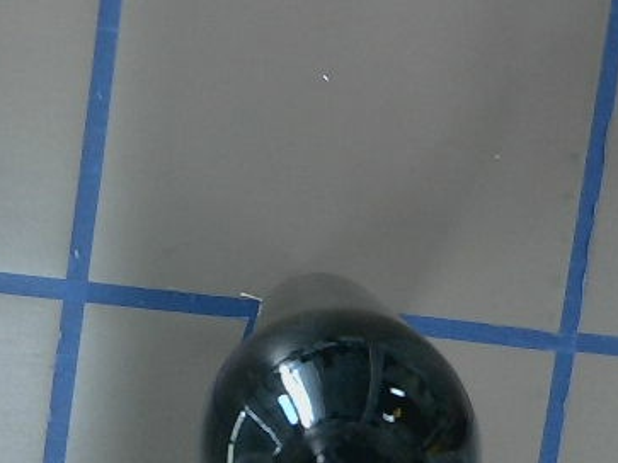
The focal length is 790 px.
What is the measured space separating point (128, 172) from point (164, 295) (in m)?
0.059

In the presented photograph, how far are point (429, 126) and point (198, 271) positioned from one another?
0.130 meters

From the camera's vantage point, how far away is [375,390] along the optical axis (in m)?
0.192

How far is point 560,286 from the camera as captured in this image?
391 millimetres

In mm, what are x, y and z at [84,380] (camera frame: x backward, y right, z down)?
(-368, -105, 70)

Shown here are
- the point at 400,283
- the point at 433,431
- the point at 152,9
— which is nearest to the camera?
the point at 433,431

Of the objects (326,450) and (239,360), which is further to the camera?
(239,360)

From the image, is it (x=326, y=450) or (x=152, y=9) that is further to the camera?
(x=152, y=9)

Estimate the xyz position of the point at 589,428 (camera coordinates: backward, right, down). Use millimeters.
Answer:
(-399, 141, 98)

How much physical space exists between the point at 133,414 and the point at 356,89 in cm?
18.6

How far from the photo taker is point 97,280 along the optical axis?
1.196 feet

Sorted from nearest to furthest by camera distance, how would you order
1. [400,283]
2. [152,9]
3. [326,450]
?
[326,450]
[152,9]
[400,283]

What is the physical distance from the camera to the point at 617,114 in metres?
0.387

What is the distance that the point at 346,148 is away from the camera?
0.373 metres

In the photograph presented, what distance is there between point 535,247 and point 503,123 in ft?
0.206

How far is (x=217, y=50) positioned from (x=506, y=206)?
6.20 inches

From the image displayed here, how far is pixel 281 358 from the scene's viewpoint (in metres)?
0.201

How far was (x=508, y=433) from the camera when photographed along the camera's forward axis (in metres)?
0.395

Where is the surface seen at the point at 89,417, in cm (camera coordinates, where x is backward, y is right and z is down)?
(-37.0, -10.3, 8.8)

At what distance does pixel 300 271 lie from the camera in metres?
0.375

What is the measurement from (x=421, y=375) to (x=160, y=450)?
0.212 meters

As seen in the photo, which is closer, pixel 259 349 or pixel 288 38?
pixel 259 349

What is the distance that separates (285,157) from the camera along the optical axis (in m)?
0.370
